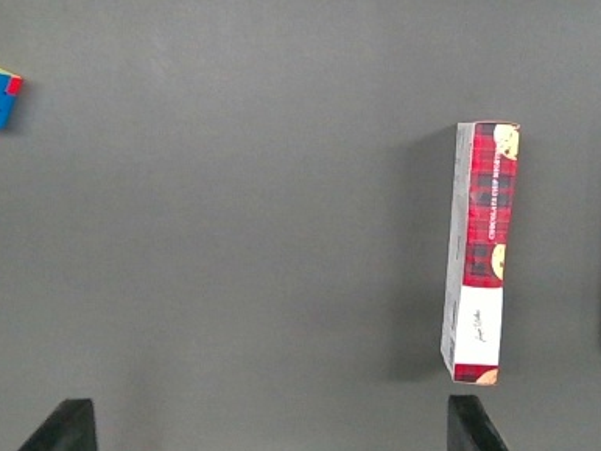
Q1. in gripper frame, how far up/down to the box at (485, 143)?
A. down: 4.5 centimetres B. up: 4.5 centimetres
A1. B. up: 4.5 centimetres

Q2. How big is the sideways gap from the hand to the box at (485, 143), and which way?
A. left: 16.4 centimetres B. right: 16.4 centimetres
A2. B. right: 16.4 centimetres

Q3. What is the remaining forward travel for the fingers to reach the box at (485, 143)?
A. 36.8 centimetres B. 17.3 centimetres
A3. A. 36.8 centimetres

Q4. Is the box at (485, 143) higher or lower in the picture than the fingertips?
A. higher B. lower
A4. A. higher

